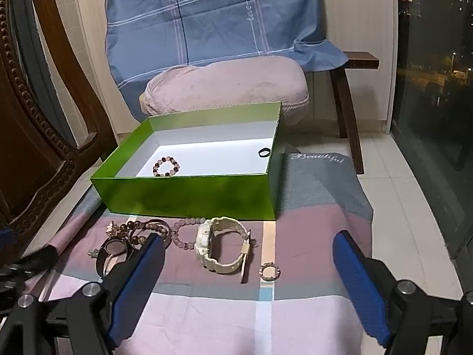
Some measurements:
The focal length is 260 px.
<question>In the real world, how wide is the cream watch at (213, 225)?</question>
<answer>0.058 m.</answer>
<question>Range to the cream watch at (213, 225)?</question>
<answer>0.293 m.</answer>
<question>Can you tell me whether the pink cushion at (253, 80) or the box at (199, 193) is closer to the camera?</question>
<answer>The box.</answer>
